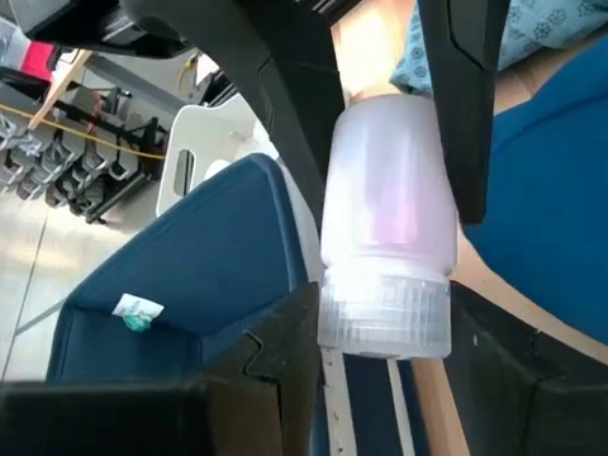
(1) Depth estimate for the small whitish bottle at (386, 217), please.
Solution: 9.3cm
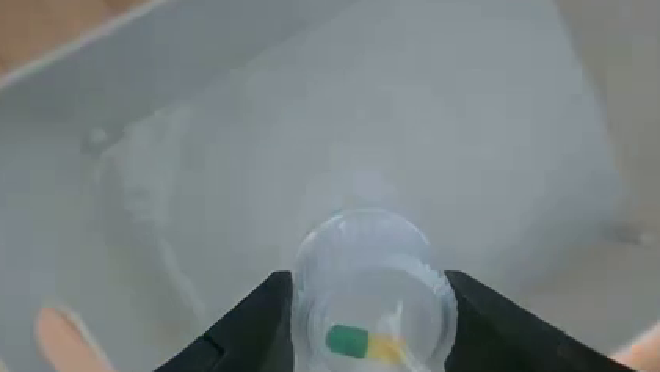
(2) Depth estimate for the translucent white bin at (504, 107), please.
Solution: 19.4cm
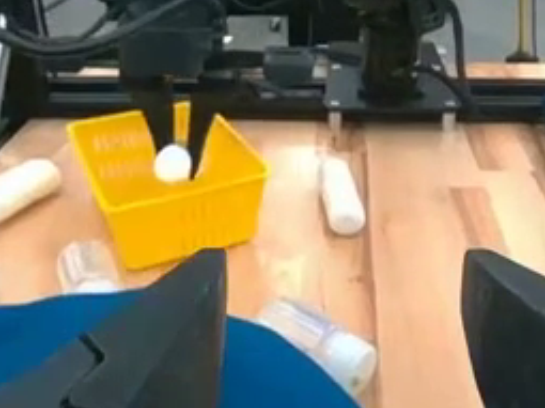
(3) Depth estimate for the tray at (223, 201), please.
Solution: 46.3cm
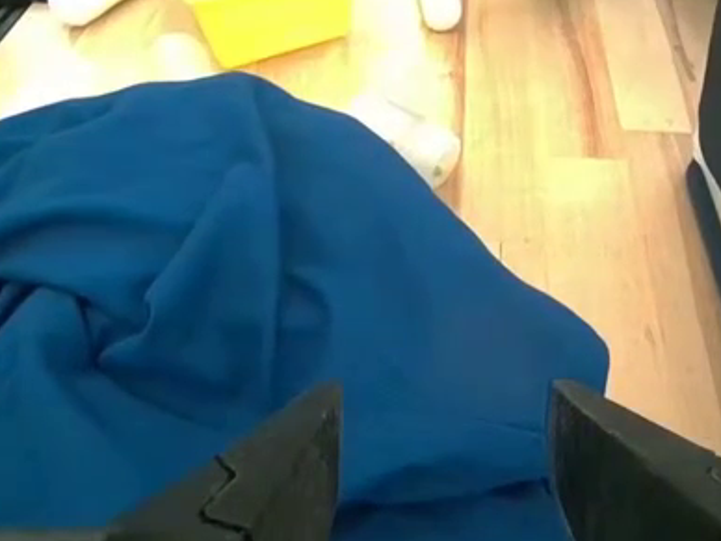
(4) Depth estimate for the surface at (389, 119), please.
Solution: 34.1cm
